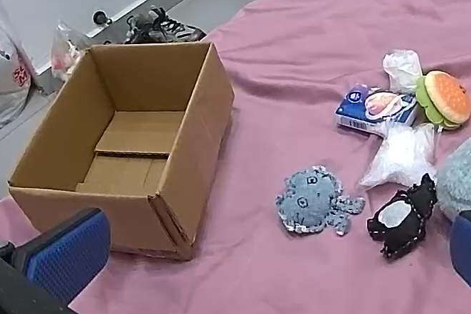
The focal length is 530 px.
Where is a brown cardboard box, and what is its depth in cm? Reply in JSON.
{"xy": [130, 137], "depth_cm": 58.7}
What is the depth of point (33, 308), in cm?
6.6
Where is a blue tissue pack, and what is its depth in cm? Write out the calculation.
Pixel: (368, 108)
Edges: (340, 104), (414, 118)
Span in the image = √((414 − 340)² + (118 − 104)²) = 75 px
True span ≈ 7.7 cm
Distance = focal length × true span / span in the image = 530 × 7.7 / 75 = 54.4 cm
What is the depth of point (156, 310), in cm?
42.0
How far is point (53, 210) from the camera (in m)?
0.431
